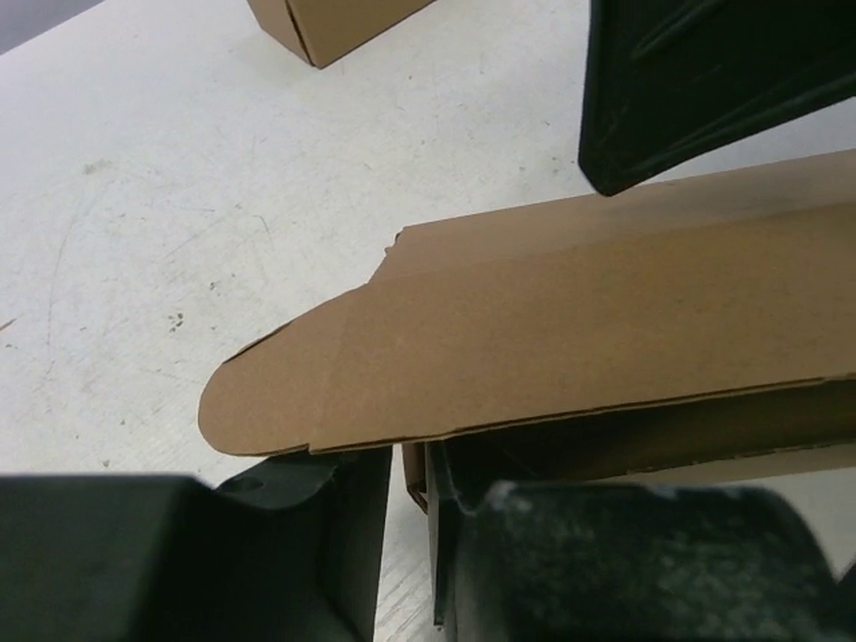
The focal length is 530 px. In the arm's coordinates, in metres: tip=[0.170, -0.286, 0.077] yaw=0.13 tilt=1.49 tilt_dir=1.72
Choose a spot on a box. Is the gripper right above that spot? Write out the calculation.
Box: pixel (318, 30)
Where the gripper would land: (407, 387)
Offset right in the image ≈ -0.079 m
Offset up in the image ≈ 0.298 m
Image right, in the arm's axes = (cos(yaw), sin(yaw)) = (cos(0.13), sin(0.13)) = (0.992, 0.130)
Image up, in the arm's axes = (-sin(yaw), cos(yaw)) = (-0.130, 0.992)
Move = offset right × image right + offset up × image up = -0.079 × (0.992, 0.130) + 0.298 × (-0.130, 0.992) = (-0.117, 0.285) m
Target = tip + move = (0.170, -0.286) + (-0.117, 0.285) = (0.053, -0.001) m
Length of the move = √((-0.117)² + 0.285²) = 0.308 m
Lined up (within 0.02 m)? 0.308 ≥ 0.02, so no
